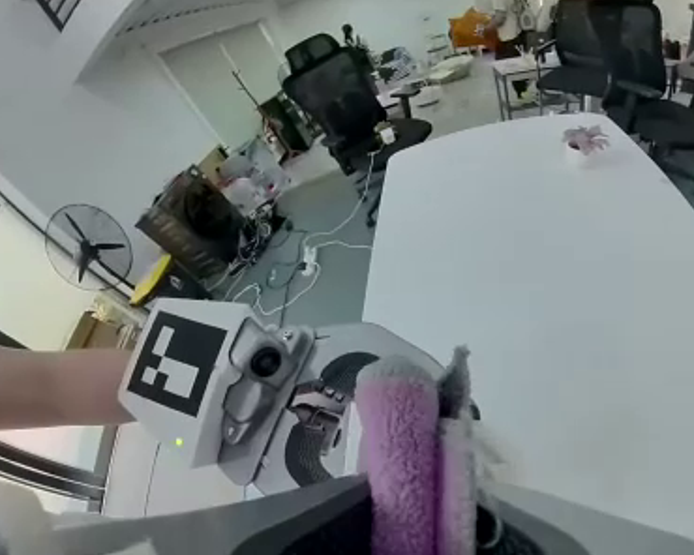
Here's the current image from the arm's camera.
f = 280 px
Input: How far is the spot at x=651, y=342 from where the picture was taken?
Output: In camera coordinates, the spot at x=651, y=342 has a depth of 0.2m.
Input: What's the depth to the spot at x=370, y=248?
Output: In this image, the depth of the spot at x=370, y=248 is roughly 1.9m.
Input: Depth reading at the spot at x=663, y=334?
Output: Looking through the camera, the spot at x=663, y=334 is about 0.2m away.
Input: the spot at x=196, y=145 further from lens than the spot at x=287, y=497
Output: yes
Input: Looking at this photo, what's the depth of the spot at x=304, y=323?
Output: Along the camera's viewing axis, the spot at x=304, y=323 is 1.7m out.
